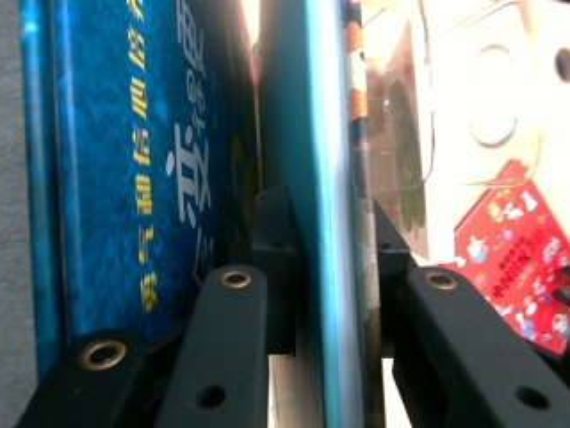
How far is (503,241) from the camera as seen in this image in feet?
1.495

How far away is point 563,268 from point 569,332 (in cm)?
8.8

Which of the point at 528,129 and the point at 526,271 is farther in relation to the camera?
the point at 526,271

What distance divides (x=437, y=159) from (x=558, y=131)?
366mm

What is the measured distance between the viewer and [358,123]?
7.3 centimetres

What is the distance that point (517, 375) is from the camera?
53mm

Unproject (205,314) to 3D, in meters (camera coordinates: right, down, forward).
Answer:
(-0.013, 0.017, 0.063)

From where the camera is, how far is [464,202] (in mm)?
448

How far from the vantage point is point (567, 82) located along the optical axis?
20.89 inches

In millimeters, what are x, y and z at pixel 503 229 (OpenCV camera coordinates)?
(254, 18, 456)

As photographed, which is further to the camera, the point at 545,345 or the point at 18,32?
the point at 18,32

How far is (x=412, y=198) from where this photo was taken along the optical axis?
0.958ft

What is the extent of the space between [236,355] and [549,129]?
59.3 centimetres

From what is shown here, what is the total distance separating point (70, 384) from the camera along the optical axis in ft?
0.171

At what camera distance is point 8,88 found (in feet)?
2.666

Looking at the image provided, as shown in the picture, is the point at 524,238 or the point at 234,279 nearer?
the point at 234,279

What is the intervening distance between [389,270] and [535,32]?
22.81 inches

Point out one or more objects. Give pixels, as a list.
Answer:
- teal-edged book (325, 134)
- blue cover (138, 134)
